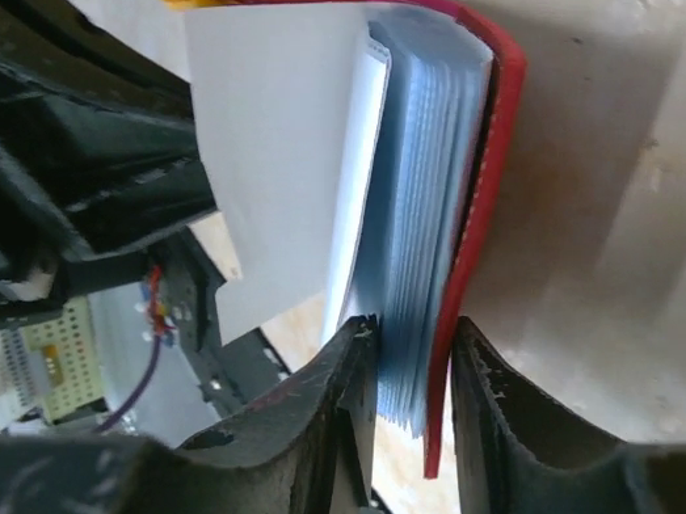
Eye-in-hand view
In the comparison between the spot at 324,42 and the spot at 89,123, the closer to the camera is the spot at 324,42.
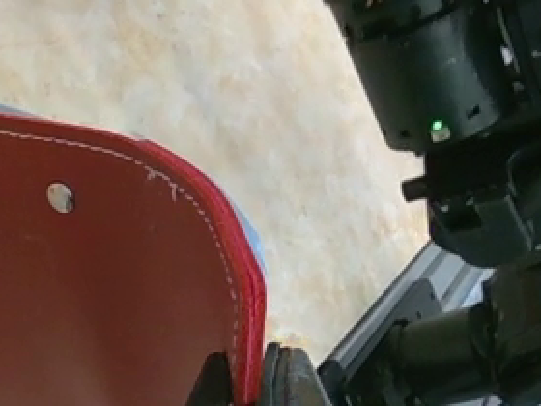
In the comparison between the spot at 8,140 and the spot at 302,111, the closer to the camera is the spot at 8,140.
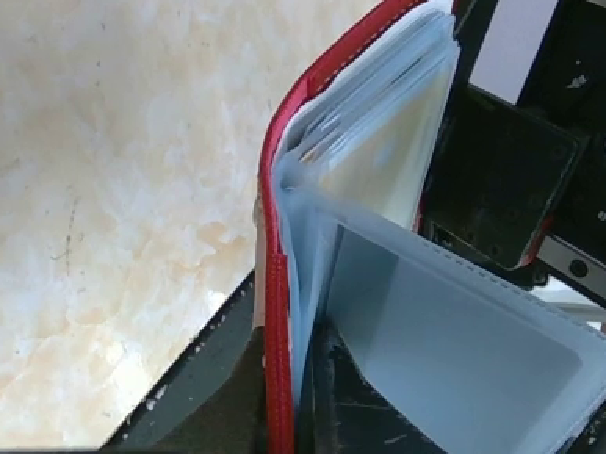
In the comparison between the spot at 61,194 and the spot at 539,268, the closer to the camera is the spot at 539,268.
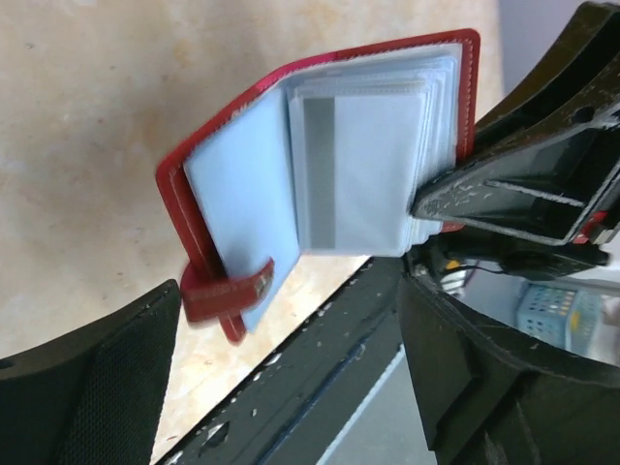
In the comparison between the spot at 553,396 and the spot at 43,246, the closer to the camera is the spot at 553,396.
